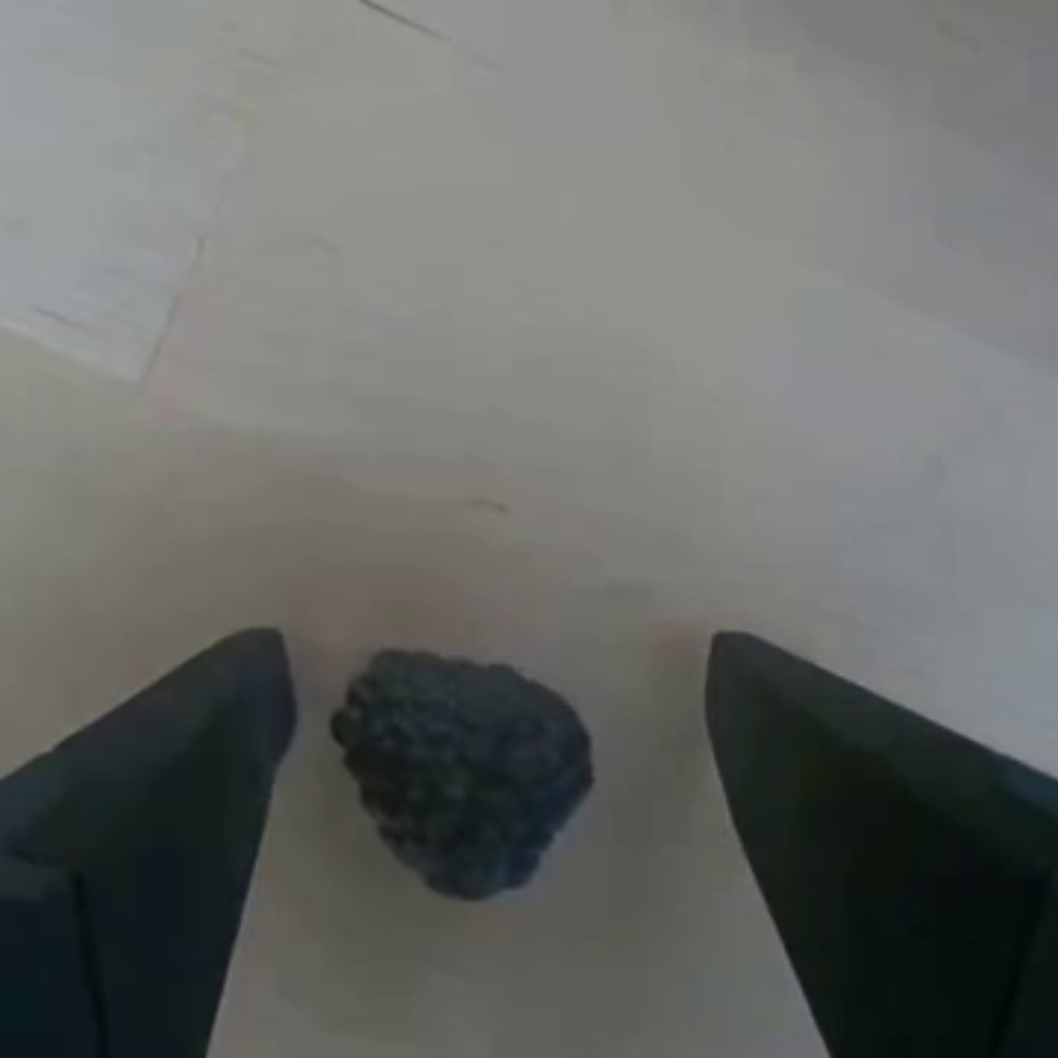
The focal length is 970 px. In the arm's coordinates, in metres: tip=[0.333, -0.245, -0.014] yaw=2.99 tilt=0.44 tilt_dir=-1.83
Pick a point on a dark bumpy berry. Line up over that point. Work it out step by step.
Dark bumpy berry: at (462, 771)
Spot straight below the gripper: (516, 694)
Offset right in the image ≈ -0.007 m
Offset up in the image ≈ -0.007 m
Image right, in the arm's axes = (cos(yaw), sin(yaw)) = (cos(2.99), sin(2.99)) = (-0.989, 0.151)
Image up, in the arm's axes = (-sin(yaw), cos(yaw)) = (-0.151, -0.989)
Move = offset right × image right + offset up × image up = -0.007 × (-0.989, 0.151) + (-0.007) × (-0.151, -0.989) = (0.008, 0.006) m
Goal = tip + move = (0.333, -0.245) + (0.008, 0.006) = (0.341, -0.239) m
Distance to move = √(0.008² + 0.006²) = 0.010 m
Lined up to begin with (within 0.02 m)? 0.010 < 0.02, so yes
